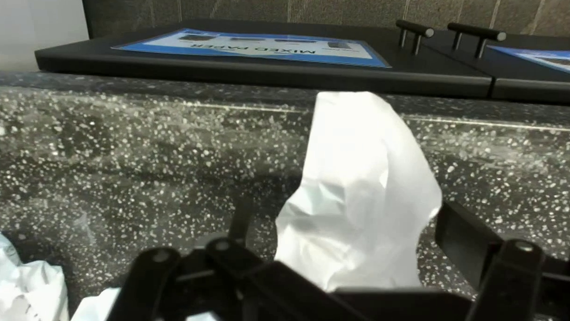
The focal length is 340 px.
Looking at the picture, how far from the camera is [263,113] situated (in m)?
0.165

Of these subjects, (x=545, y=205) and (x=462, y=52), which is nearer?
(x=545, y=205)

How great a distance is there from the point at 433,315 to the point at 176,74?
0.327 metres

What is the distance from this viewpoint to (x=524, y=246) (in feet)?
0.337

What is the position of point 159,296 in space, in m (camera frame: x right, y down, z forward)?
(-0.031, 0.034, 0.084)

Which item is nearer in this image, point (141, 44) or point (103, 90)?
point (103, 90)

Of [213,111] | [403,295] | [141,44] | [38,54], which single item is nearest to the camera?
[403,295]

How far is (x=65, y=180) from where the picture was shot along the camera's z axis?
0.191 meters

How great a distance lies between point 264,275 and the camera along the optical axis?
89 mm

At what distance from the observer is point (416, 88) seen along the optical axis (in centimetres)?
33.2

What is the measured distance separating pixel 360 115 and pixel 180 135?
0.089 metres

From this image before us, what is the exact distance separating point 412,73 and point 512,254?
26.6 centimetres

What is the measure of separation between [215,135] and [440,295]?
0.402ft

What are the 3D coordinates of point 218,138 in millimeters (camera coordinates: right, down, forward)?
(-34, -11, 172)

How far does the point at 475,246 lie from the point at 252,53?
0.308 meters

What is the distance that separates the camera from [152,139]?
175mm

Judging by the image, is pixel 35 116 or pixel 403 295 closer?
pixel 403 295

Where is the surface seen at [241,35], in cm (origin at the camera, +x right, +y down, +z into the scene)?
(-6.8, -19.8, 54.3)

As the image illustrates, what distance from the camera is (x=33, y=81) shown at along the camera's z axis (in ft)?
0.580

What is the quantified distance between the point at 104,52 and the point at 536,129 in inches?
14.72

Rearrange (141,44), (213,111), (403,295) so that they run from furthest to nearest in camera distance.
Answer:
(141,44) > (213,111) > (403,295)

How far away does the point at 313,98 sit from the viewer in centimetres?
17.7

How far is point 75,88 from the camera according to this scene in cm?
17.2
